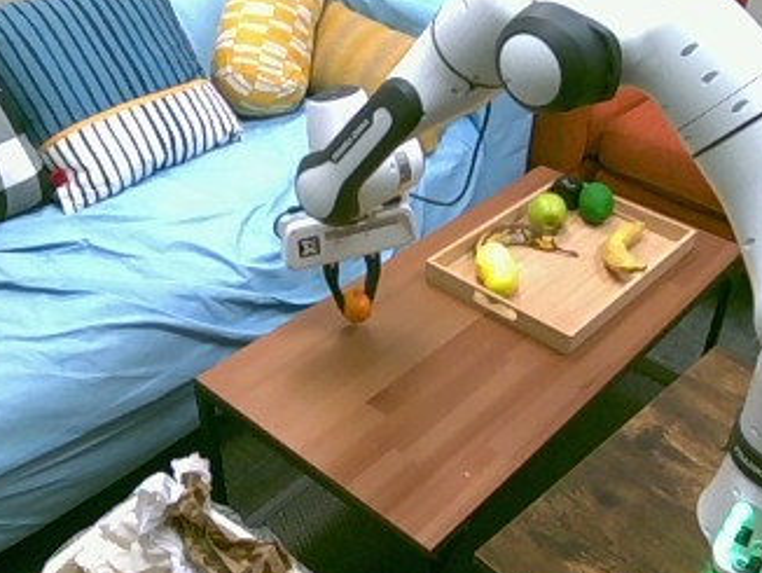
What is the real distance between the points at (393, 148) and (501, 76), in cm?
15.0
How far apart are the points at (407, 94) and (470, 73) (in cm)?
7.4
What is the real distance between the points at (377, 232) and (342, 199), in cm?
22.7
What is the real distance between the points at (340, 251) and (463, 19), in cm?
47.2
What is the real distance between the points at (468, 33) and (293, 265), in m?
0.493
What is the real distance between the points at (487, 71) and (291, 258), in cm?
46.4
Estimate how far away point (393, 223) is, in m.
1.359
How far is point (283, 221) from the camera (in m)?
1.316
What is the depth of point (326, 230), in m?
1.328
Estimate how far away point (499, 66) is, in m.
0.979
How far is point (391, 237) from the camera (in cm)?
136.7
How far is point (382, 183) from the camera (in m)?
1.171
